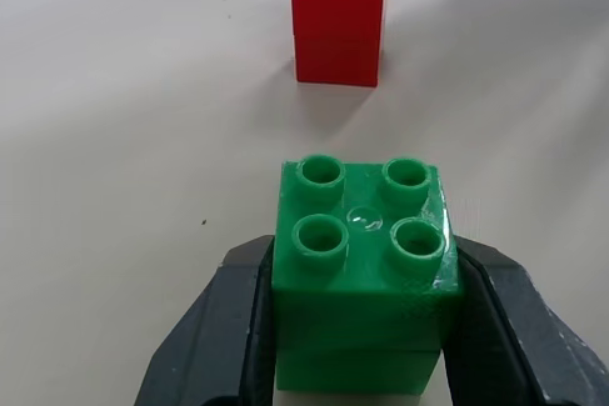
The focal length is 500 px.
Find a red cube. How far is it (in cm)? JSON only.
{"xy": [342, 15], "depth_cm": 17.1}
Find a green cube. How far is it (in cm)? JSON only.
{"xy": [362, 282], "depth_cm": 7.8}
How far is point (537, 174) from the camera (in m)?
0.148
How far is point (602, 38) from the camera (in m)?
0.207
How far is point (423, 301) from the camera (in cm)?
7.9
